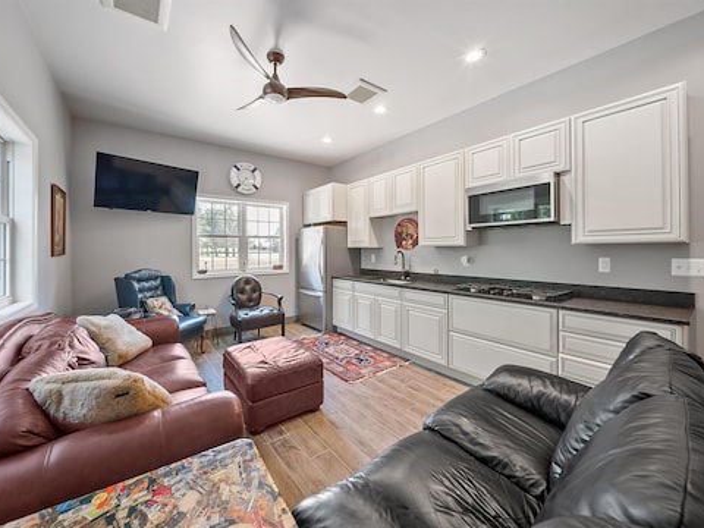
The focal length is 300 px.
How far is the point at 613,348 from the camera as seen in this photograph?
7.03 feet

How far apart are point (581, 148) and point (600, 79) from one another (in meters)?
0.71

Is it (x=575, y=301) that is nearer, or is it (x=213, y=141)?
(x=575, y=301)

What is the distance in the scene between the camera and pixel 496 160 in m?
2.94

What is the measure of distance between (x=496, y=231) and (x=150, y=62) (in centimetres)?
363

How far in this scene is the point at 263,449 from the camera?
1915 mm

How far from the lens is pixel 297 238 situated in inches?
203

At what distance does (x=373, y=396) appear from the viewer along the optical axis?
2635 millimetres

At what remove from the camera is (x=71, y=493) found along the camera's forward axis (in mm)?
883

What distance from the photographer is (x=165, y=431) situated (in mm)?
1089

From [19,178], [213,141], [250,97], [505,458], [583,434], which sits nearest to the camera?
[583,434]

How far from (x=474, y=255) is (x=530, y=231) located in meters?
0.63

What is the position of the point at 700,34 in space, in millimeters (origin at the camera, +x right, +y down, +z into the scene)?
(2357, -1566, 2180)

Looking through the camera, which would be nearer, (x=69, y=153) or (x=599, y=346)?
(x=599, y=346)

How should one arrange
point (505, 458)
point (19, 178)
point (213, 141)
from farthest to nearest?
point (213, 141) → point (19, 178) → point (505, 458)

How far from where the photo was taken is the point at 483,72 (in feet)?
9.21

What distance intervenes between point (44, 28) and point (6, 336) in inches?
86.5

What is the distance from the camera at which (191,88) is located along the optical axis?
285 centimetres

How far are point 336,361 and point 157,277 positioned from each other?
8.20 ft

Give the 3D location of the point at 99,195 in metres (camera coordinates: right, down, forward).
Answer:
(-2.98, -0.80, 3.32)

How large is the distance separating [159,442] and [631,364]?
1.81 meters

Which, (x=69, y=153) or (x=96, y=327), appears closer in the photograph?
(x=96, y=327)

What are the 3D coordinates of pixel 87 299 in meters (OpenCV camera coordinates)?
(-3.24, 0.44, 3.45)
